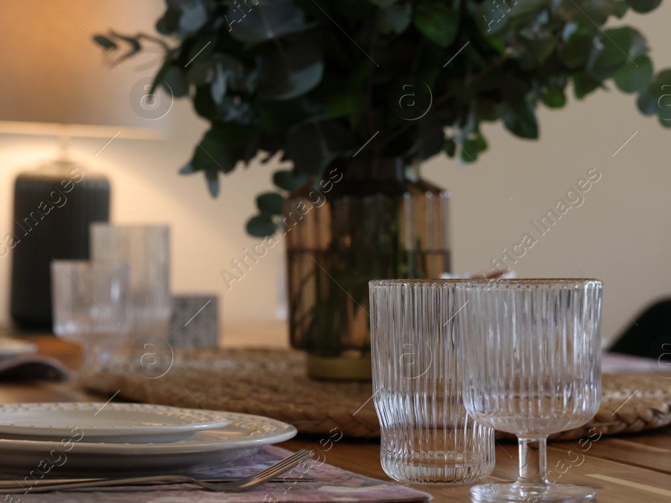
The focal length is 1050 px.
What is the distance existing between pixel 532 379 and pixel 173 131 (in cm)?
187

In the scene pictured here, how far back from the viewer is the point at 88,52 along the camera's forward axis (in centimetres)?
192

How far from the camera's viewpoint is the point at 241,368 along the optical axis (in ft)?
3.67

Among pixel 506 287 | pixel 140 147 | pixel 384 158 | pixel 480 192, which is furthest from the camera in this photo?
pixel 480 192

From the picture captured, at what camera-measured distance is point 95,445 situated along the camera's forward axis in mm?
561

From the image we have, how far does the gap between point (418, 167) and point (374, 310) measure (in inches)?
15.7

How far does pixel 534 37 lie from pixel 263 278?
169 centimetres

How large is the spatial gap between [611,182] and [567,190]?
15cm

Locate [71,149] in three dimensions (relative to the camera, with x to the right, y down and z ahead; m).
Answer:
(-0.58, -0.23, 2.29)

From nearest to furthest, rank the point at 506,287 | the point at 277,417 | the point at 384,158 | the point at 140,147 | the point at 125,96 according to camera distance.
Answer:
the point at 506,287 < the point at 277,417 < the point at 384,158 < the point at 125,96 < the point at 140,147

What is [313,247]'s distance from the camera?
38.9 inches

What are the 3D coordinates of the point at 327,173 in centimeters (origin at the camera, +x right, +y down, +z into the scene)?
(-1, -7, 101)

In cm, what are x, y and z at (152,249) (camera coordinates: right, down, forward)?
(-23, 0, 131)

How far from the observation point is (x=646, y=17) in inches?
115

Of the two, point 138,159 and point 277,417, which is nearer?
point 277,417

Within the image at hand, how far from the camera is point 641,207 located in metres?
3.01

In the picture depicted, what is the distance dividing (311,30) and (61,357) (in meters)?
0.67

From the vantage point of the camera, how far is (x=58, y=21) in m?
1.93

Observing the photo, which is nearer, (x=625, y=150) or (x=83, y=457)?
(x=83, y=457)

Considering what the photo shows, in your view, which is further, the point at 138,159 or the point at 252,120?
the point at 138,159

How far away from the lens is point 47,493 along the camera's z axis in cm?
54

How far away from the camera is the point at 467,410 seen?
579 millimetres

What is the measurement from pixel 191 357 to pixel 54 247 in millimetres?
815
